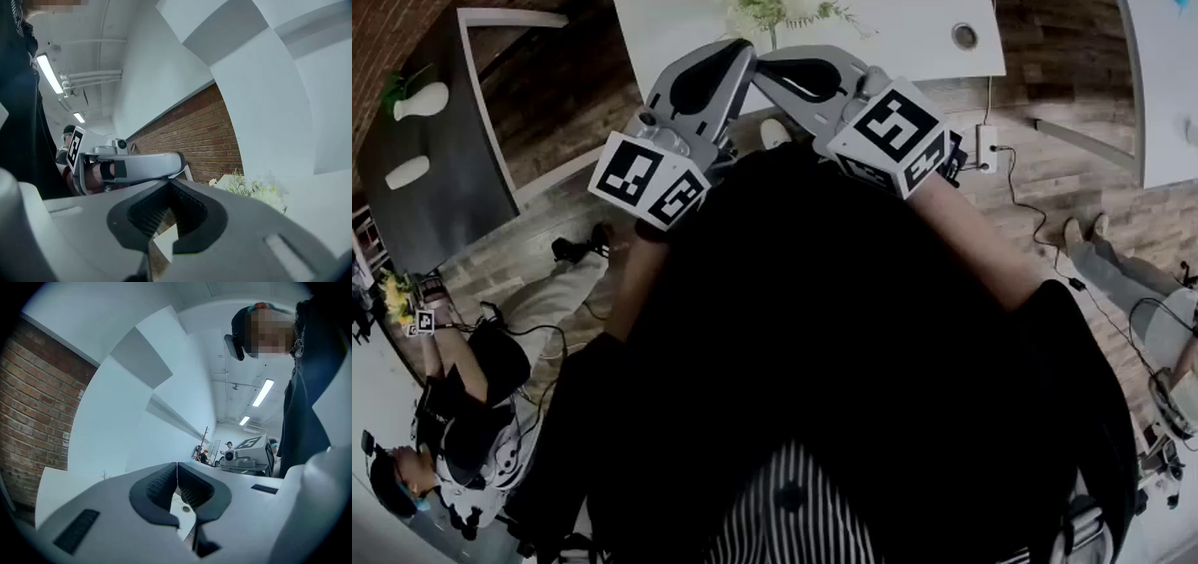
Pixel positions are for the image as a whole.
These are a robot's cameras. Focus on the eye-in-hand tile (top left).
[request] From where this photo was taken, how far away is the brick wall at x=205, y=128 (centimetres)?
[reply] 85.1
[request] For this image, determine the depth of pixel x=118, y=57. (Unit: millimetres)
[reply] 1600
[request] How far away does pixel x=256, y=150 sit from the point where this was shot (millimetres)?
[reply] 431
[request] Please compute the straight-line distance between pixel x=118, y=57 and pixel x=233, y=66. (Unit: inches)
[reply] 98.6
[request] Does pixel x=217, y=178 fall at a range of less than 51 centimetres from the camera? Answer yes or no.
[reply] No
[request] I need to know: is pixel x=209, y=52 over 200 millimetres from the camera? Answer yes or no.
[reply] Yes
